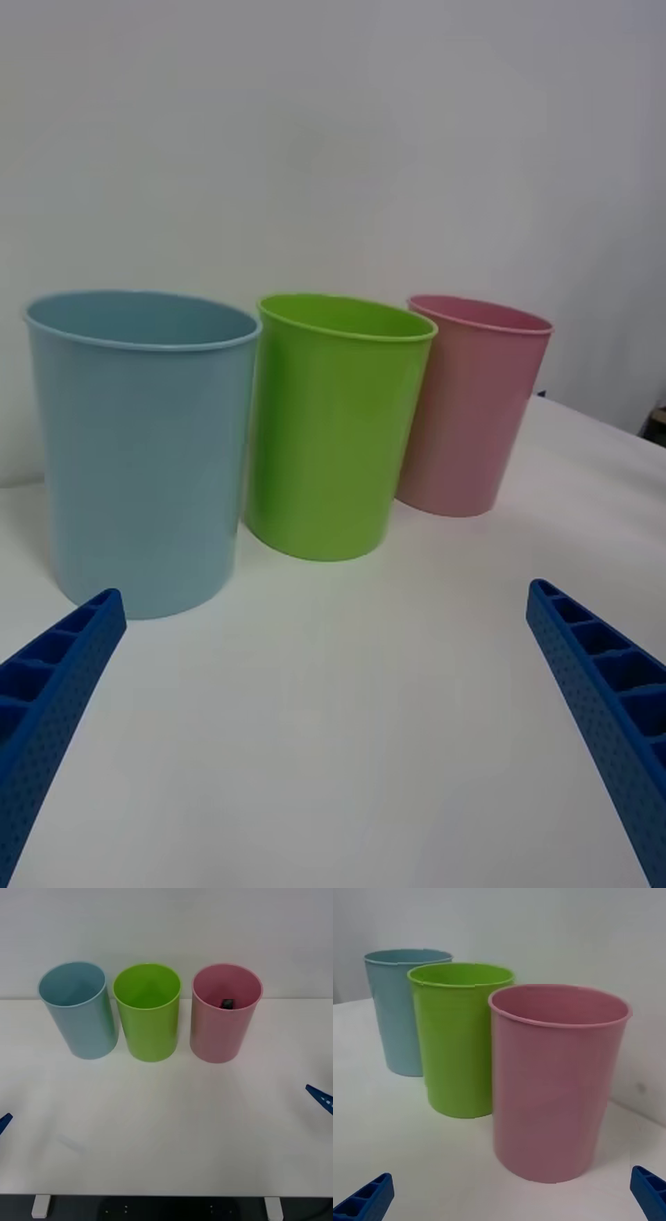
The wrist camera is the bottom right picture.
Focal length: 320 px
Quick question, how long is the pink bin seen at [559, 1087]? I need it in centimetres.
Roughly 26.5 centimetres
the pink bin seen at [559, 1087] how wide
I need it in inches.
Roughly 5.5 inches
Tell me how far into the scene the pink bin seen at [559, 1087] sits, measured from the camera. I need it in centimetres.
Roughly 34.1 centimetres
